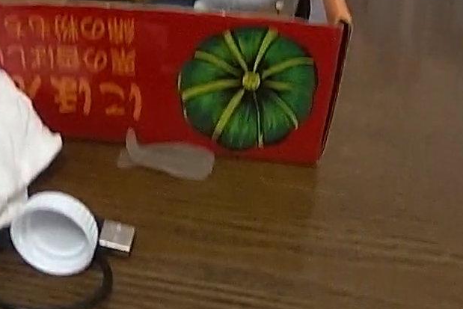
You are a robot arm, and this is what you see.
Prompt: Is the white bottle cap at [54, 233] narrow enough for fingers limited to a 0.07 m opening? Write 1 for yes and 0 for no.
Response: 1

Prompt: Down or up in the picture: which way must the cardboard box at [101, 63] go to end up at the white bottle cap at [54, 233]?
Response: down

